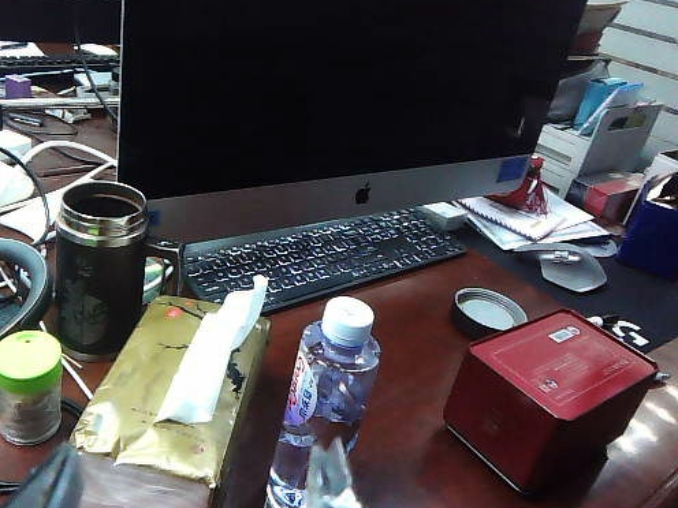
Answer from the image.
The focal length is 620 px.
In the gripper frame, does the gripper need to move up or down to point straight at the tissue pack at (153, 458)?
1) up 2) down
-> 2)
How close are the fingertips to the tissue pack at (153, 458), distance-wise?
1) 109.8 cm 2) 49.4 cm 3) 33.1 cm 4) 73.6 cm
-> 3)
